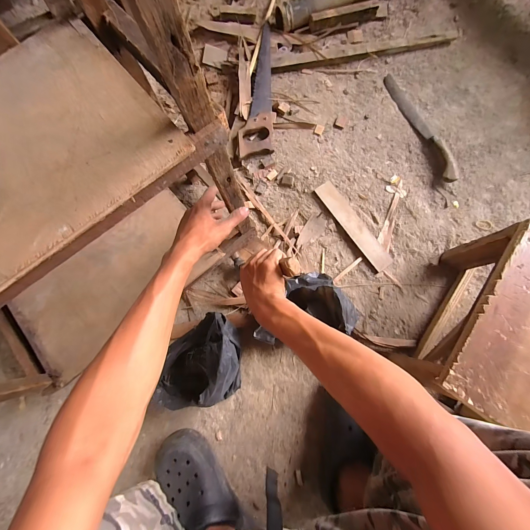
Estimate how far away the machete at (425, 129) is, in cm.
69.5
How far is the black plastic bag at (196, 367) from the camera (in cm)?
53.2
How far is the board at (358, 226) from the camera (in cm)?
64.8
